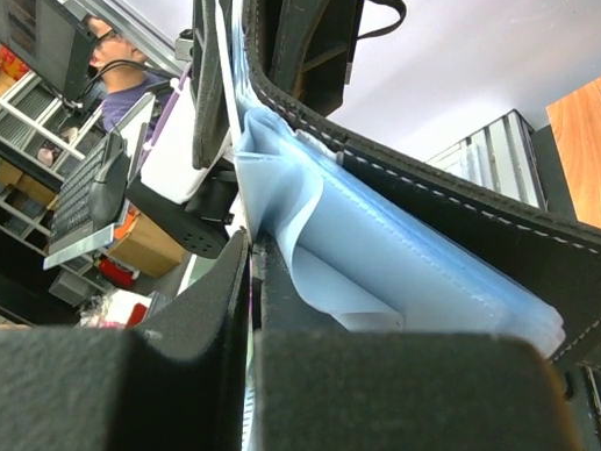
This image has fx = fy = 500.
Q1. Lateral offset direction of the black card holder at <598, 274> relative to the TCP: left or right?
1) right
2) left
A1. 1) right

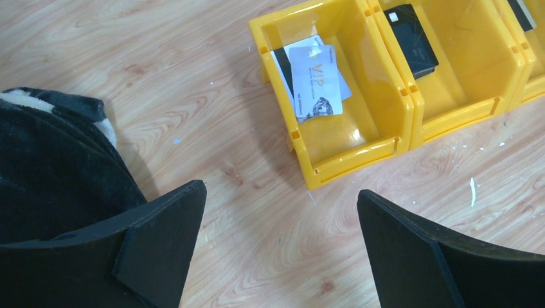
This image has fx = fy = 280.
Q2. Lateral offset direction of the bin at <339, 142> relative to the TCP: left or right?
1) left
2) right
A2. 2) right

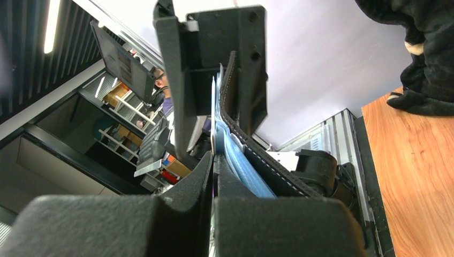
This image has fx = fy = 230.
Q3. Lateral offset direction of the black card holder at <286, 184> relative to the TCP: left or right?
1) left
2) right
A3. 2) right

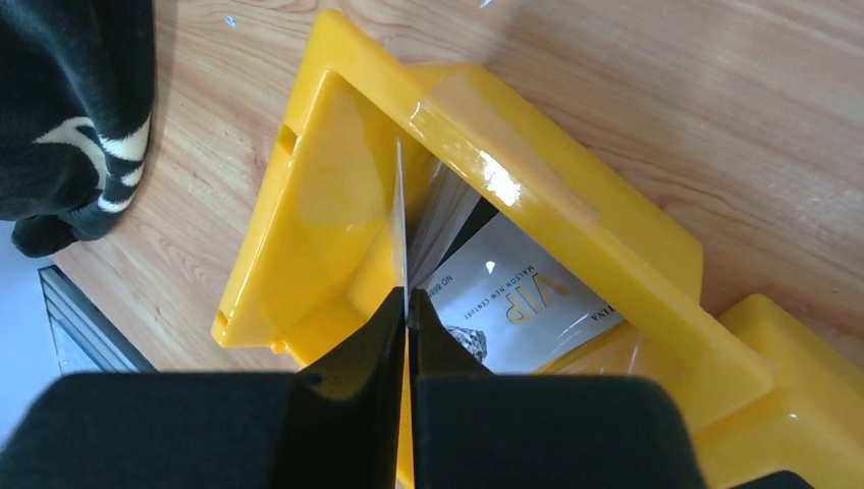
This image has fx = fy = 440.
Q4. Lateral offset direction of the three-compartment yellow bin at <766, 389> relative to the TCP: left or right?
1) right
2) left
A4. 1) right

